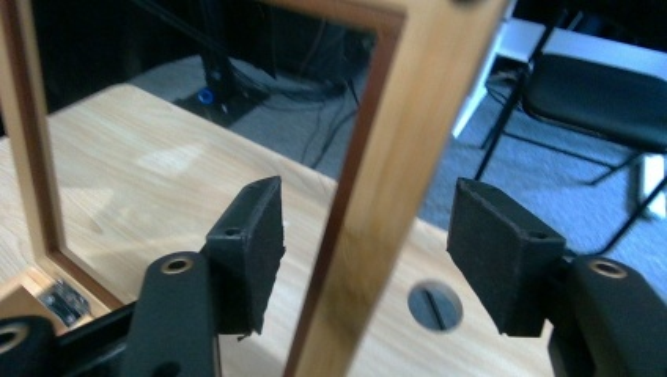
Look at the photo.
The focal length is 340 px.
Which is more close to camera, the point at column 36, row 292 or the point at column 183, row 44? Answer in a sentence.
Measured from the camera, the closer of the point at column 36, row 292 and the point at column 183, row 44 is the point at column 36, row 292.
Which is more close to camera, the point at column 582, row 32 or the point at column 329, row 311? Answer in a sentence.
Measured from the camera, the closer of the point at column 582, row 32 and the point at column 329, row 311 is the point at column 329, row 311.
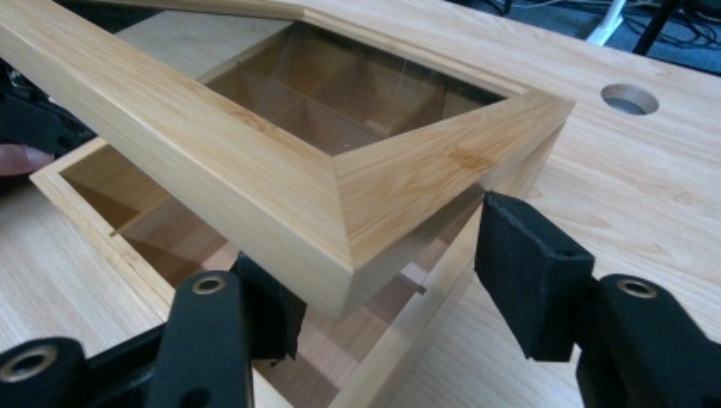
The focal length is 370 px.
Which is more close to camera, the point at column 686, row 255 or the point at column 487, row 243? Answer in a sentence.
Measured from the camera, the closer of the point at column 686, row 255 and the point at column 487, row 243 is the point at column 487, row 243.
Which is more close to camera, the point at column 550, row 107 or the point at column 17, row 237? Answer in a sentence.
Measured from the camera, the closer of the point at column 550, row 107 and the point at column 17, row 237 is the point at column 550, row 107.
